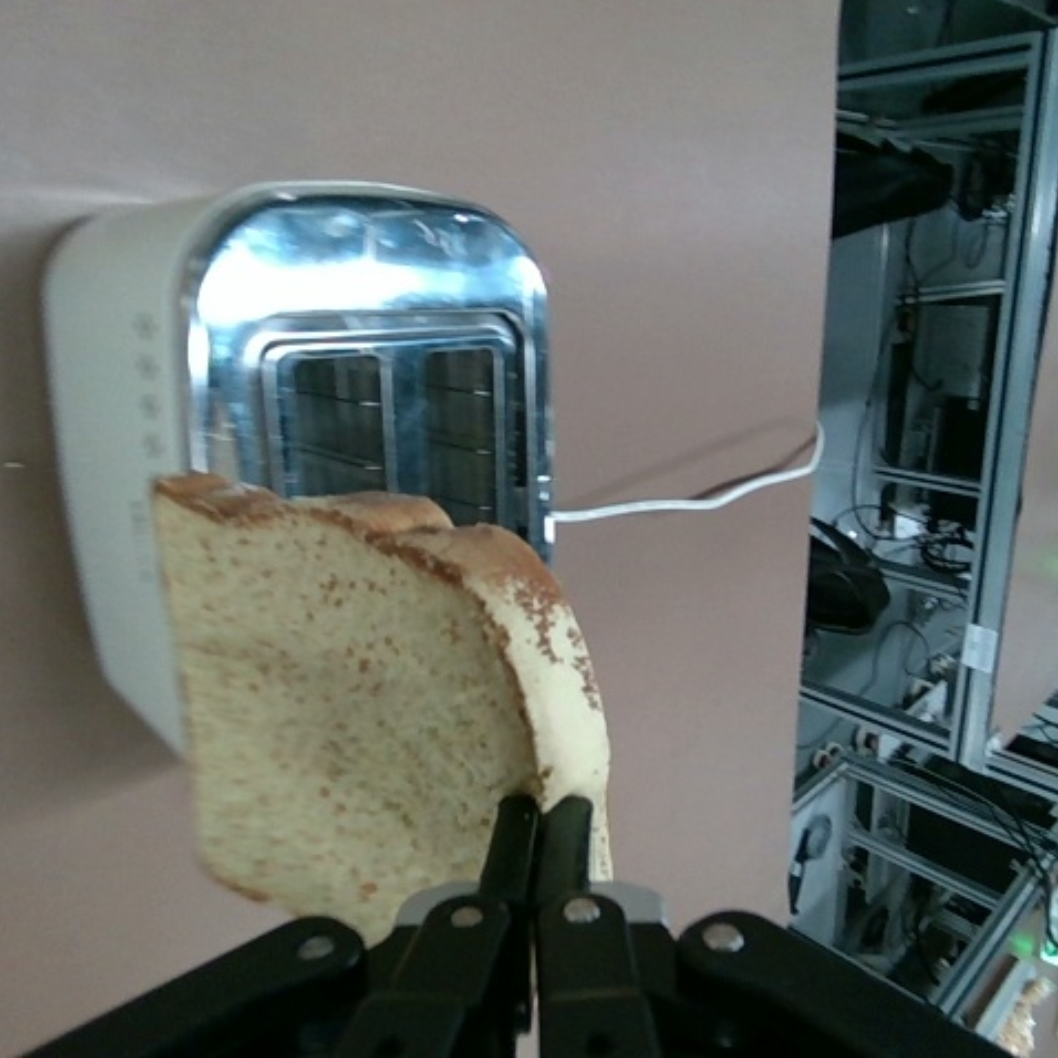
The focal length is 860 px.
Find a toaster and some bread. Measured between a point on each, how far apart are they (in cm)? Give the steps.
Toaster: at (302, 339), depth ≈ 28.1 cm
Bread: at (386, 665), depth ≈ 16.9 cm
Offset in the image plane ≈ 10.5 cm
Depth offset = 28.1 − 16.9 = 11.2 cm
Straight-line distance = √(offset in the image plane² + depth offset²) = √(10.5² + 11.2²) = 15.4 cm
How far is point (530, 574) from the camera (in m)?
0.16
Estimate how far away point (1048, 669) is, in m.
1.69
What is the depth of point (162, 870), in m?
0.47
